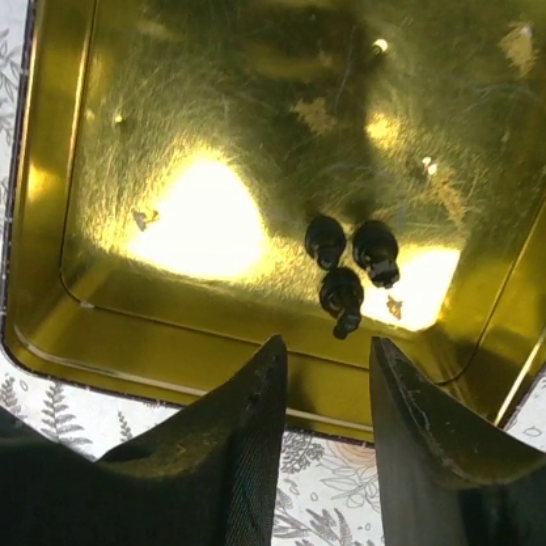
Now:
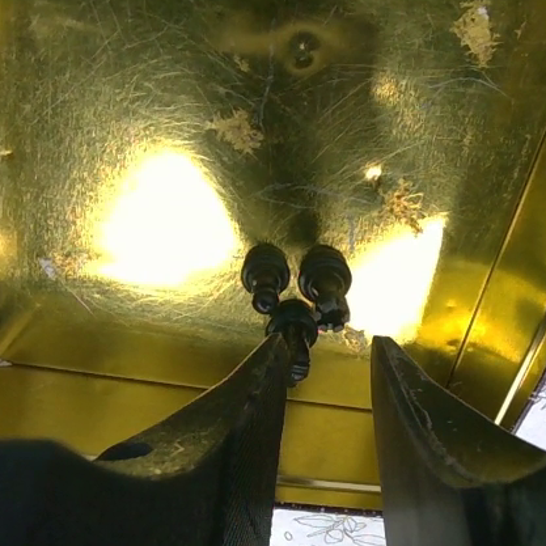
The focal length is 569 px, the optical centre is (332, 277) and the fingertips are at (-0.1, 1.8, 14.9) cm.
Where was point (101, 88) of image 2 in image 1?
[208, 70]
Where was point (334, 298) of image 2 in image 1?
[386, 260]
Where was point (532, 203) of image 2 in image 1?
out of view
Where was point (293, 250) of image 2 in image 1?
[349, 223]
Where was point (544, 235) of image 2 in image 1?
out of view
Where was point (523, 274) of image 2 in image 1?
[541, 263]
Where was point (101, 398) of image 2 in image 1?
[167, 341]
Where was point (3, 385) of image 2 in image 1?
[87, 322]
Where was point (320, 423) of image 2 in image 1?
[356, 381]
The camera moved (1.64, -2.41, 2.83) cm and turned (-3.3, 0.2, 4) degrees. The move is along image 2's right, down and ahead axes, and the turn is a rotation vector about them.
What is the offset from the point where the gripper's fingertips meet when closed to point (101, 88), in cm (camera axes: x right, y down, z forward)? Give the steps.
Same point in image 1: (208, 70)
Lens distortion: small
Corrected for the turn = (208, 70) rotated by (3.3, -0.2, -4) degrees = (187, 41)
Disparity in x = 187 - 101 = 86 px
Pixels from centre = 187 - 332 = -145 px
Depth = (focal length * move right - pixels from centre * move ahead) / disparity = (569 * 1.64 - (-145) * 2.83) / 86 = (933.16 - (-410.35)) / 86 = 1343.51 / 86 = 15.6 cm
Right of the camera = (x - centre x) * depth / focal length = (101 - 332) * 15.6 / 569 = -6.3 cm
Down from the camera = (y - centre y) * depth / focal length = (88 - 277) * 15.6 / 569 = -5.2 cm
From the fingertips = (right, down, depth) - fingertips = (-6.3, -5.2, 15.6) - (-0.1, 1.8, 14.9) = (-6.2, -7.0, 0.7) cm
Between the fingers? no
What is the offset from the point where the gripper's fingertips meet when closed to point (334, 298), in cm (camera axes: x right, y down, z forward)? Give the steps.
Same point in image 1: (386, 260)
Lens distortion: small
Corrected for the turn = (386, 260) rotated by (3.3, -0.2, -4) degrees = (382, 223)
Disparity in y = 223 - 298 = -75 px
Pixels from centre = 223 - 277 = -54 px
Depth = (focal length * move down - pixels from centre * move ahead) / disparity = (569 * (-2.41) - (-54) * 2.83) / (-75) = (-1371.29 - (-152.82)) / (-75) = -1218.47 / (-75) = 16.2 cm
Right of the camera = (x - centre x) * depth / focal length = (334 - 332) * 16.2 / 569 = 0.1 cm
Down from the camera = (y - centre y) * depth / focal length = (298 - 277) * 16.2 / 569 = 0.6 cm
From the fingertips = (right, down, depth) - fingertips = (0.1, 0.6, 16.2) - (-0.1, 1.8, 14.9) = (0.2, -1.2, 1.3) cm
Between the fingers? no
